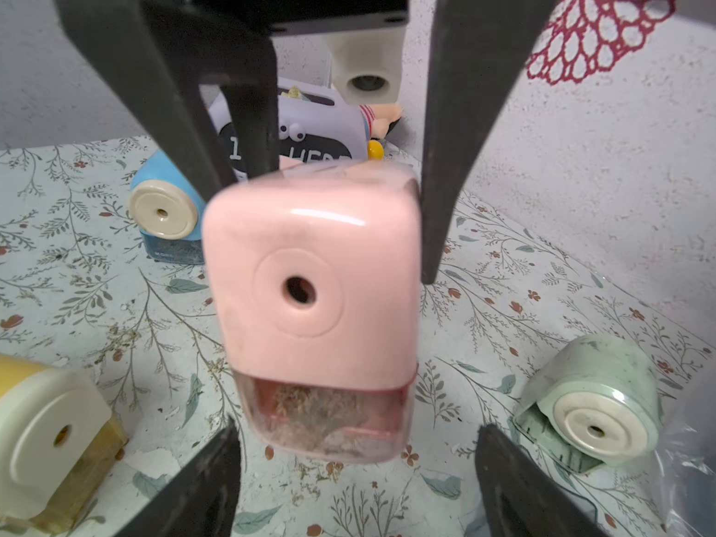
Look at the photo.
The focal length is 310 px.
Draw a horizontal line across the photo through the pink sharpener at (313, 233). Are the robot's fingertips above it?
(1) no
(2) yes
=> (1) no
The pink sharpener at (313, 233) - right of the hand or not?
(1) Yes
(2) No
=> (2) No
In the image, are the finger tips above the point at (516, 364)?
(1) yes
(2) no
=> (2) no
